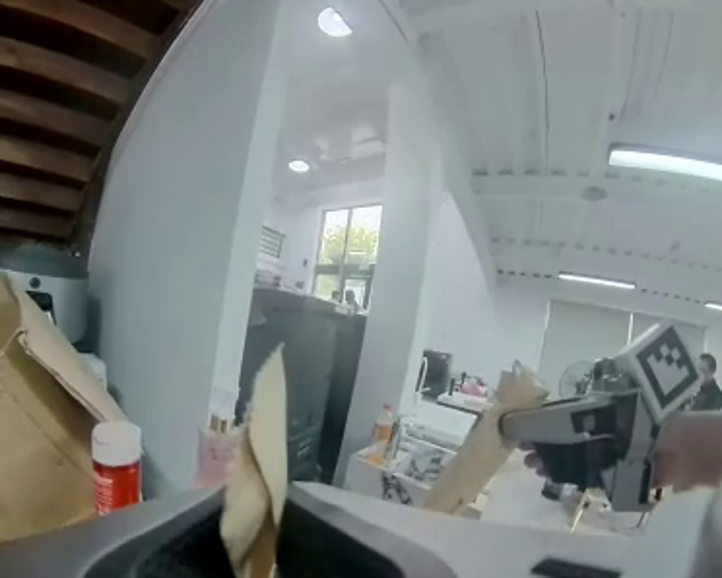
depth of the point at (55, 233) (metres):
1.31
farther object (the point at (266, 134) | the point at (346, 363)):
point at (346, 363)
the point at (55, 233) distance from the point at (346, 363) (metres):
2.15
